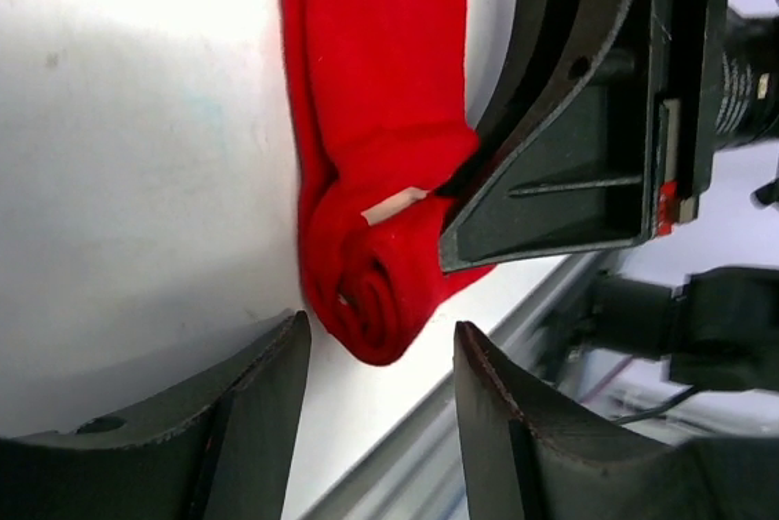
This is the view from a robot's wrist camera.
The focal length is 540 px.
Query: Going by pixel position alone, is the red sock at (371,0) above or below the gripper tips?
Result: Above
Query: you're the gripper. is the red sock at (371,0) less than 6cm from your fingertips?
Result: No
